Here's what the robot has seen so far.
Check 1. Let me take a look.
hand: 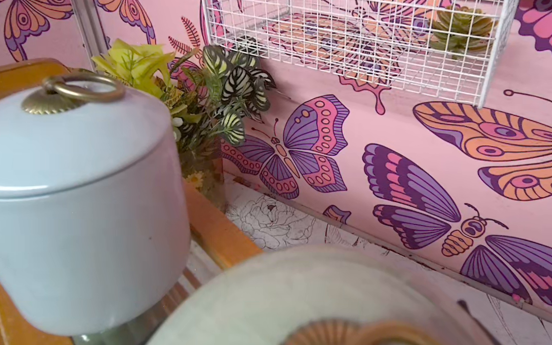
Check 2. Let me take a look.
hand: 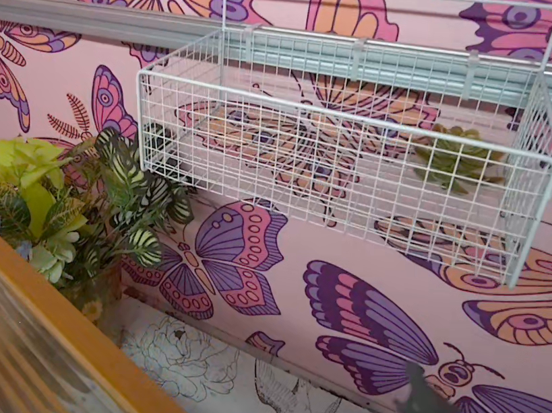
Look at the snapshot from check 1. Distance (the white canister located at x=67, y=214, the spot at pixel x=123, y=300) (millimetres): 45
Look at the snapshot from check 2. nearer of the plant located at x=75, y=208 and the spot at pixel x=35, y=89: plant located at x=75, y=208
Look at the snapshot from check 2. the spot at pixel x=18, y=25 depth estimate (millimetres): 567
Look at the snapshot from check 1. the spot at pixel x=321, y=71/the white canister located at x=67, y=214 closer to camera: white canister located at x=67, y=214
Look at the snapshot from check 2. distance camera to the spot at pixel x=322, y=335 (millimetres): 636
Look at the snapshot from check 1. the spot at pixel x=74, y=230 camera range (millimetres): 129
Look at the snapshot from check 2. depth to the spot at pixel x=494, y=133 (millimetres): 455
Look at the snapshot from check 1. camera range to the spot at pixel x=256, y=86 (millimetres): 470
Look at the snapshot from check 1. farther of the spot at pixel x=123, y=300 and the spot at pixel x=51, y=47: spot at pixel x=51, y=47
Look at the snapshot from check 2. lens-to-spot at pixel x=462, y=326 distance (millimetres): 563
